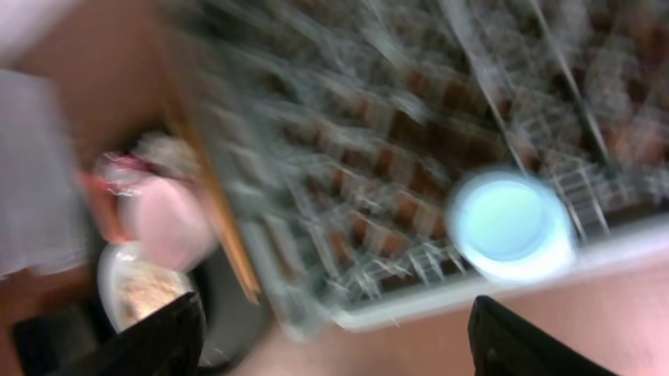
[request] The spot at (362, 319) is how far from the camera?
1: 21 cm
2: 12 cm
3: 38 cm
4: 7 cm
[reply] 3
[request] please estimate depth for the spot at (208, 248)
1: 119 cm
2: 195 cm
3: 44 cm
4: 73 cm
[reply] 3
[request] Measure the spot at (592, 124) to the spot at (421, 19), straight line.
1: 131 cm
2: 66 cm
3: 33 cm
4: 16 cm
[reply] 4
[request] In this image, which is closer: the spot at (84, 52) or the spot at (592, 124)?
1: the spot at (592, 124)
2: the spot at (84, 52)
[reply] 1
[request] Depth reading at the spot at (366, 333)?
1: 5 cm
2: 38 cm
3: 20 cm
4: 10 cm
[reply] 2
